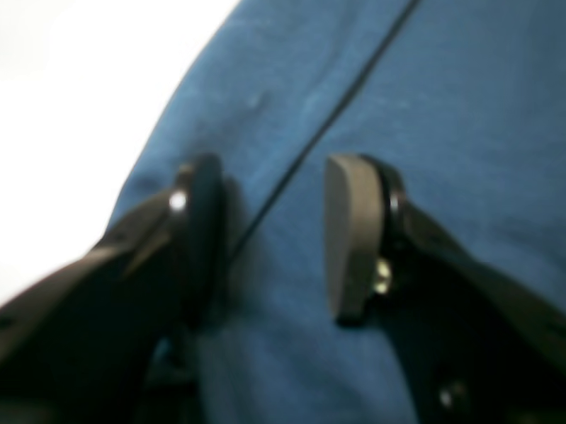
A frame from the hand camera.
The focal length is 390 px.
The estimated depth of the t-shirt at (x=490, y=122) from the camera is one hundred twenty-eight millimetres.
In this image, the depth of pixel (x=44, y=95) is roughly one hundred twenty-five millimetres.
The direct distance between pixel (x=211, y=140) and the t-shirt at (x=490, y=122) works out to ninety-two millimetres.
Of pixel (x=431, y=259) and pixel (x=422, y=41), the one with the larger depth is pixel (x=422, y=41).
